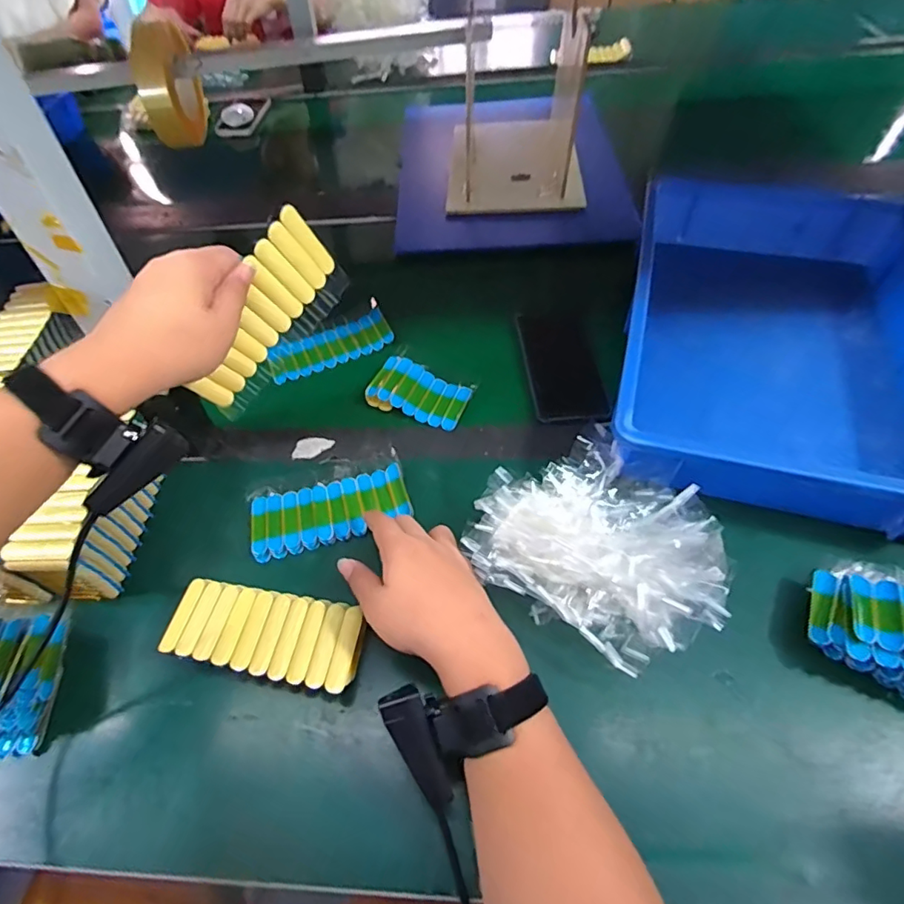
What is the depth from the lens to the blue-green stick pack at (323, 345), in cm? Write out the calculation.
Opposite edges: (267, 369), (389, 325)
True size across the view: about 15.7 cm
Apparent size = sqrt((389 - 267)^2 + (369 - 325)^2) = 130 px
Focal length: about 550 px
Depth = focal length * true size / apparent size = 550 * 15.7 / 130 = 66.4 cm
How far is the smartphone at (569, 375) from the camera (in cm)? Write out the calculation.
Opposite edges: (550, 313), (575, 421)
True size across the view: about 12.3 cm
Apparent size = sqrt((575 - 550)^2 + (421 - 313)^2) = 111 px
Depth = focal length * true size / apparent size = 550 * 12.3 / 111 = 60.9 cm
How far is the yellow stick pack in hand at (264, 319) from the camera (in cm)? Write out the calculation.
Opposite edges: (313, 231), (193, 392)
True size across the view: about 15.7 cm
Apparent size = sqrt((313 - 193)^2 + (392 - 231)^2) = 201 px
Depth = focal length * true size / apparent size = 550 * 15.7 / 201 = 43.0 cm
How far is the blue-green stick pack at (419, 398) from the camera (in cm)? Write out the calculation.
Opposite edges: (374, 375), (462, 414)
True size across the view: about 10.5 cm
Apparent size = sqrt((462 - 374)^2 + (414 - 375)^2) = 96 px
Depth = focal length * true size / apparent size = 550 * 10.5 / 96 = 60.2 cm
